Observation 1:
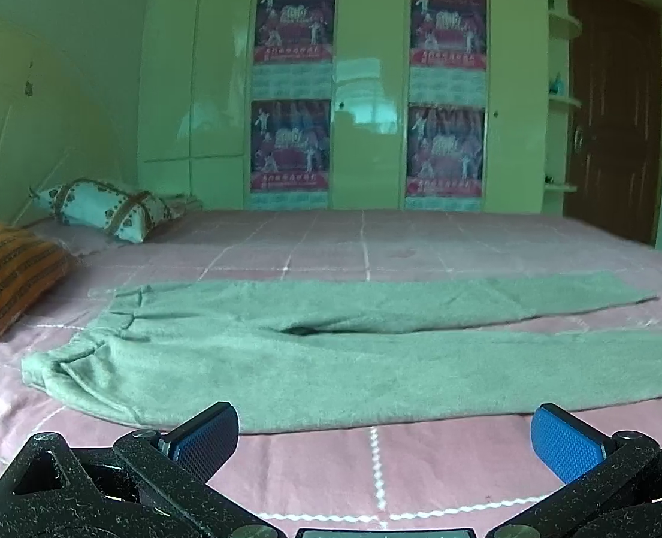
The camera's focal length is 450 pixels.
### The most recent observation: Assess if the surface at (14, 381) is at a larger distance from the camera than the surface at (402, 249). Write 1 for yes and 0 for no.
0

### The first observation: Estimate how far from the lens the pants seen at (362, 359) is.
0.44 metres

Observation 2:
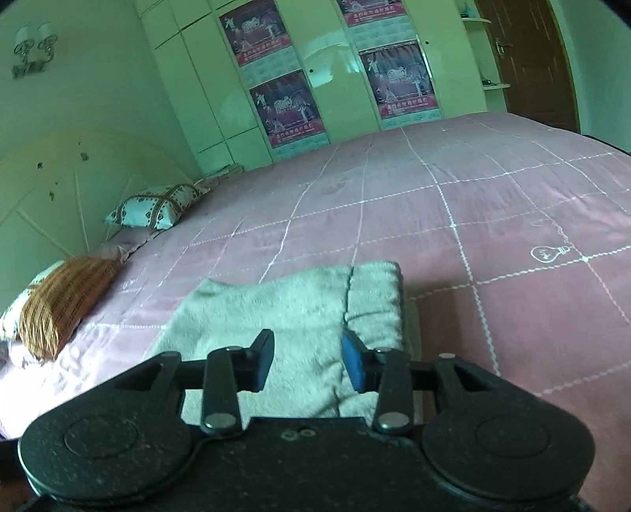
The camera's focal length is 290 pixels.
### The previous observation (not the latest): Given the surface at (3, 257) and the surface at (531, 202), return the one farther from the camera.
The surface at (531, 202)

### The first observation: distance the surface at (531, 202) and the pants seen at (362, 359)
2.01 metres

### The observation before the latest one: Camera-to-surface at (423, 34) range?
1.93 metres

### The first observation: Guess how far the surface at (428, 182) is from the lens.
2.13 metres

